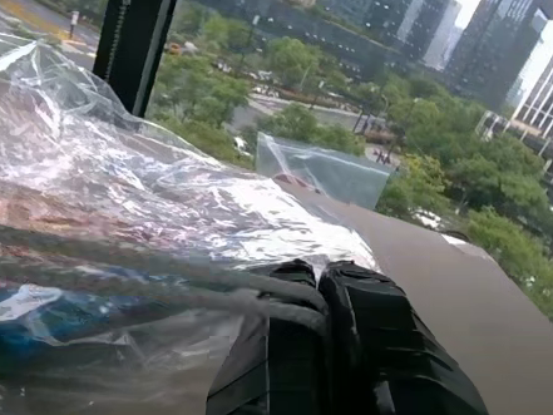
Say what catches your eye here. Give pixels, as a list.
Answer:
- blurred cord [93,255]

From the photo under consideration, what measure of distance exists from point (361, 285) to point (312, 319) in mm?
12

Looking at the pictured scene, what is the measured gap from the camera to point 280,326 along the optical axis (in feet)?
0.222

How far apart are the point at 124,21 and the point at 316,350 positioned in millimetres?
765

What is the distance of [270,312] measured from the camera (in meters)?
0.070

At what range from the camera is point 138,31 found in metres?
0.748

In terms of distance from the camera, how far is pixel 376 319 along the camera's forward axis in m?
0.070

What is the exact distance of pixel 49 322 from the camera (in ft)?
0.605

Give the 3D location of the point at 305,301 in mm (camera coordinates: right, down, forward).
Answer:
(4, 14, 75)

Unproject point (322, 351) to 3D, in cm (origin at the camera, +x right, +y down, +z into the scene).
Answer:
(0.6, 2.0, 6.8)

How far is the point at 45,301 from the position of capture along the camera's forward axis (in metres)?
0.187

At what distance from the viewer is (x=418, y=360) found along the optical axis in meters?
0.064

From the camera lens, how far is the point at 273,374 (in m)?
0.060
